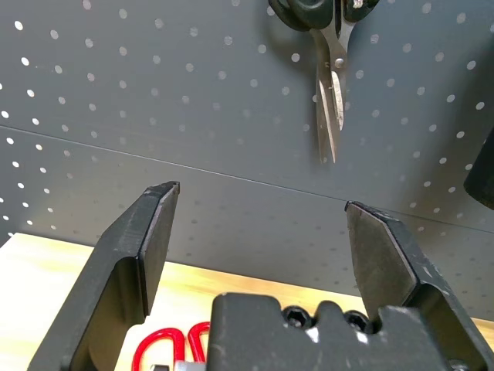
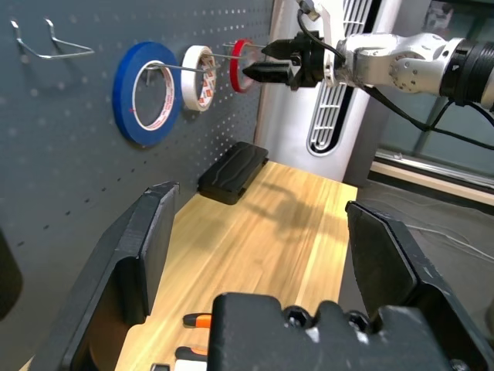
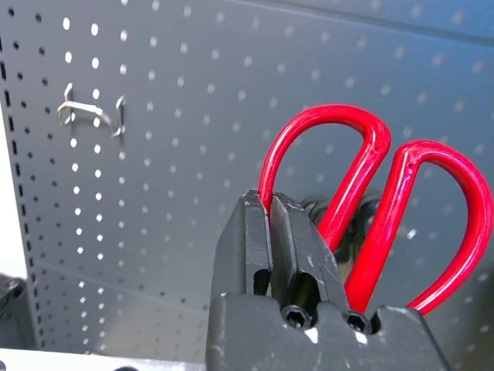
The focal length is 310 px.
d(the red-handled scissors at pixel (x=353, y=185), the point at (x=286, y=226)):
0.03 meters
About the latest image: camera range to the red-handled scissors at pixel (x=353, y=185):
0.11 meters
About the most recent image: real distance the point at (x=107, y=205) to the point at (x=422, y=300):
0.28 meters
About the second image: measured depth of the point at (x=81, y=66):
0.27 meters
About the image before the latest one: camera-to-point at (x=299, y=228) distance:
0.53 meters
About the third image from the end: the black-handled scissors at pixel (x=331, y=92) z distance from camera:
0.20 meters
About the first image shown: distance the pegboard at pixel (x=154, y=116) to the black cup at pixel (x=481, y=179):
0.22 meters
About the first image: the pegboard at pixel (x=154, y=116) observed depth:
0.24 meters
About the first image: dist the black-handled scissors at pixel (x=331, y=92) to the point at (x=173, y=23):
0.12 meters
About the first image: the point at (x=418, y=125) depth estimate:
0.23 meters
